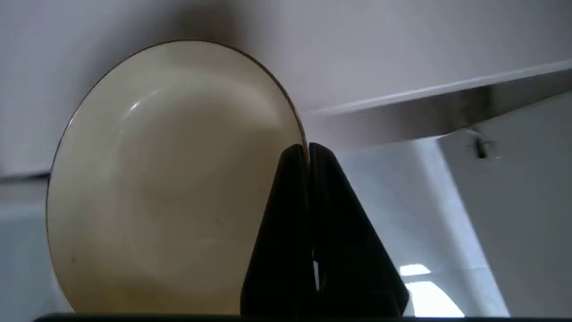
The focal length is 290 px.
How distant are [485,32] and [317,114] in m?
0.102

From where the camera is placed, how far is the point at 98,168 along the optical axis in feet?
0.552

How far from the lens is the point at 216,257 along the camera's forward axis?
160 mm

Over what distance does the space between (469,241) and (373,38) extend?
0.493m

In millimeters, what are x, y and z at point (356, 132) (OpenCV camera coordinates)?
(107, -42, 443)

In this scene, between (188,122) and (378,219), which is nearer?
(188,122)

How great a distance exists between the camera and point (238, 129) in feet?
0.538

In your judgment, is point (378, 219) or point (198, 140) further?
point (378, 219)

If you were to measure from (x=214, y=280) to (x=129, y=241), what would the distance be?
5.5 cm

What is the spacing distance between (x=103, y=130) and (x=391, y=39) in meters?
0.177

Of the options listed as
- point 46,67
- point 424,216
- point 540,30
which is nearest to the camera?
point 540,30

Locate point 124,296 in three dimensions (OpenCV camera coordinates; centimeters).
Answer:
(-8.4, 7.1, 15.0)

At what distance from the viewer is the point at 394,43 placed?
0.170 metres

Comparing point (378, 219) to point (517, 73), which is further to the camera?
point (378, 219)

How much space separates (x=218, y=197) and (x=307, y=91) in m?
0.083

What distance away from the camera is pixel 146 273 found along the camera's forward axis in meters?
0.158

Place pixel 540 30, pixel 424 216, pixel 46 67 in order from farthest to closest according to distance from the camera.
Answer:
1. pixel 424 216
2. pixel 46 67
3. pixel 540 30

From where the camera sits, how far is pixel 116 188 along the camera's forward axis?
170 millimetres

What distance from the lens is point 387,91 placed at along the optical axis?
0.169 metres

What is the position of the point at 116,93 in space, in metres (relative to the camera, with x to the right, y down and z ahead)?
(-0.098, -0.039, 0.167)

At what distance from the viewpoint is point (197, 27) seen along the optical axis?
199 mm

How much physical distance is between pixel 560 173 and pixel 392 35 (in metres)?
0.149

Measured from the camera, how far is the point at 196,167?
6.68 inches
